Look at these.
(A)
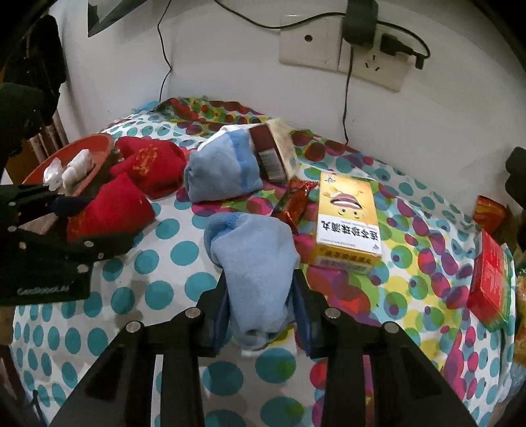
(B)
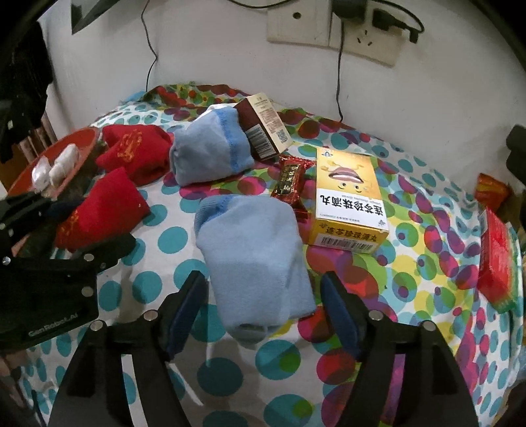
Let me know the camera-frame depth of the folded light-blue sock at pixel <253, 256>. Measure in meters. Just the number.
0.097
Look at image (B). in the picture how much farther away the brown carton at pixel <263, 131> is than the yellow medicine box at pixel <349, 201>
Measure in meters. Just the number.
0.042
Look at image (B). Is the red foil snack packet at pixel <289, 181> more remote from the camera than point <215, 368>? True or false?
True.
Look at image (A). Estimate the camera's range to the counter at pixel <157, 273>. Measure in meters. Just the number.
0.141
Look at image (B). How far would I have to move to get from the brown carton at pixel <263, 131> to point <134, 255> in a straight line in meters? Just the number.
0.148
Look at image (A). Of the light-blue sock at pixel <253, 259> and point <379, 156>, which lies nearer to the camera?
light-blue sock at pixel <253, 259>
